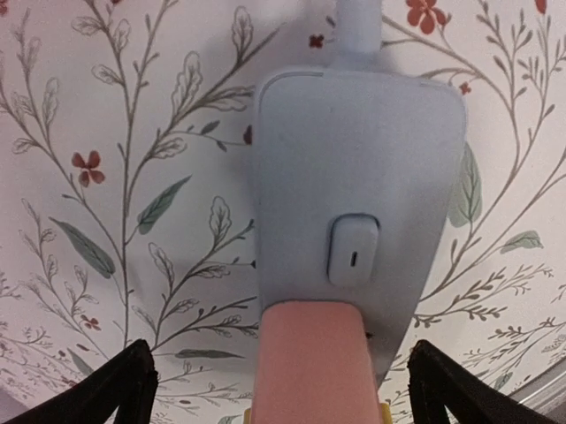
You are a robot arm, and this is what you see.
Fingertips: closer than 3 cm to the pink plug at 313,363? Return a boolean.
Answer: false
What's the distance between the gripper's fingertips and the grey socket block at 357,177? Answer in cm. Digits only.
Answer: 7.0
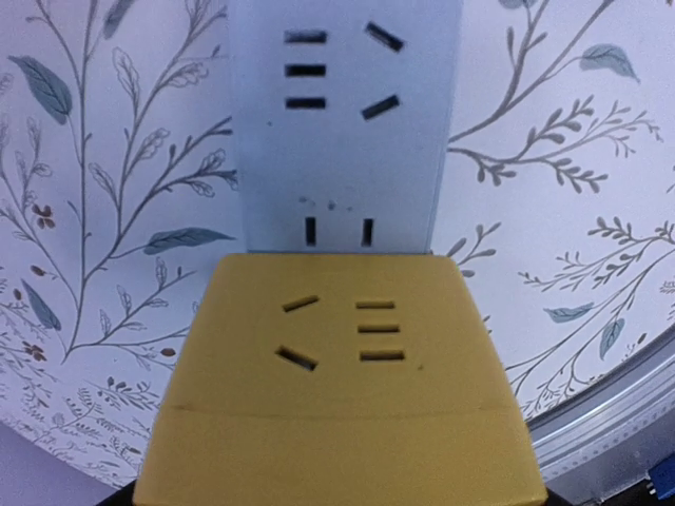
Fingertips: closer than 10 cm to the yellow adapter cube at 338,390? Return a boolean.
Answer: true
What's the distance between the gripper's fingertips and the pale blue-grey power strip at 343,116? Answer in cm. Digits only.
Answer: 8.2
